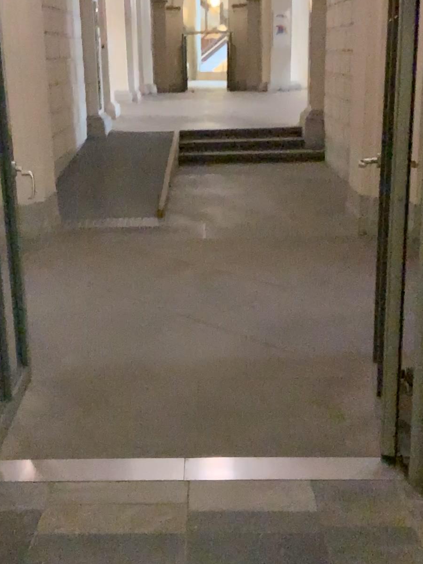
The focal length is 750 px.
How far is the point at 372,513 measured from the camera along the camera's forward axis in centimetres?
263

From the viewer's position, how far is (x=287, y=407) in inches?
133

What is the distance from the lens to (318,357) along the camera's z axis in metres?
3.90

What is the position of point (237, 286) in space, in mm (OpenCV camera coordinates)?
(168, 29, 4928)

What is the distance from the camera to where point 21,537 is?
8.25ft

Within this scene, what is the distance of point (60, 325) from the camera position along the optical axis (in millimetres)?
4386

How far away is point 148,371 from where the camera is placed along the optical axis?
3785 mm

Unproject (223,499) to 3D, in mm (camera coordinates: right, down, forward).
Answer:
(40, 763, 2711)

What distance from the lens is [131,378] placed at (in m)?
3.71

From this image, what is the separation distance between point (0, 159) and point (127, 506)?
4.94ft

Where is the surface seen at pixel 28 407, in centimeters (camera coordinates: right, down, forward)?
(-83, 57, 343)

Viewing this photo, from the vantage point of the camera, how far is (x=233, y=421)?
10.7ft

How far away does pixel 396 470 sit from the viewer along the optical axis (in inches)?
112
